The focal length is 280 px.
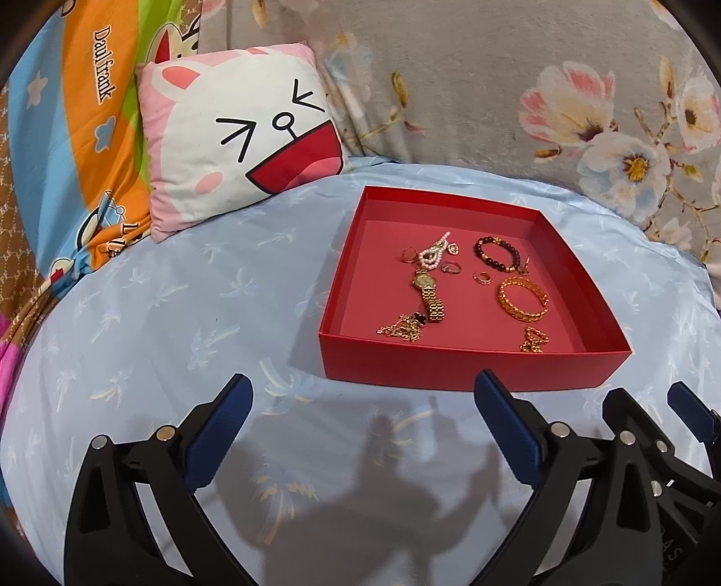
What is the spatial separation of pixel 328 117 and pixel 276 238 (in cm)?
26.8

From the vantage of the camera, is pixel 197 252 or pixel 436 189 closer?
pixel 197 252

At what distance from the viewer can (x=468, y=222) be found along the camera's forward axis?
33.8 centimetres

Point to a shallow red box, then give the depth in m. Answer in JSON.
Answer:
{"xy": [469, 368], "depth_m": 0.157}

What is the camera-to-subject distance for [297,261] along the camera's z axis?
28.9 cm

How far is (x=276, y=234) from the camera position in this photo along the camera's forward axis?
0.33m

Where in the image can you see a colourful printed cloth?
(77,135)

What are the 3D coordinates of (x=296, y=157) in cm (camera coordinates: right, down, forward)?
(-10.1, -21.3, 39.2)

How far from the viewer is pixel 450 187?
40.3 centimetres

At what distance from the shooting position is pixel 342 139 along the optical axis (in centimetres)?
53.2

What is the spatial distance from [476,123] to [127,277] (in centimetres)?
59.9

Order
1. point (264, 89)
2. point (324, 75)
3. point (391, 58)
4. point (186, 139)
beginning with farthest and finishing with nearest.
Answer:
point (324, 75)
point (391, 58)
point (264, 89)
point (186, 139)

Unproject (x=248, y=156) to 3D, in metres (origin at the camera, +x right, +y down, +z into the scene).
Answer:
(-0.163, -0.197, 0.345)

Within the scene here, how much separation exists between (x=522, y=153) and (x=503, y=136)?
47 millimetres

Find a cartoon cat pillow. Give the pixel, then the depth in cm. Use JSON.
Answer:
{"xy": [239, 131], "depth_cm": 32.5}

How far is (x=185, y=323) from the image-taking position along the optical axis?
0.717ft

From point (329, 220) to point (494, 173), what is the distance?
0.34 m

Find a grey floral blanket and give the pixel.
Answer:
[518,77]

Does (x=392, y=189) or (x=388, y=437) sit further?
(x=392, y=189)

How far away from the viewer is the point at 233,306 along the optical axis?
237 millimetres

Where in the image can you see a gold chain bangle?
(523, 299)

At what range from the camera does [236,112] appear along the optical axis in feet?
1.03

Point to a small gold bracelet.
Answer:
(534, 341)
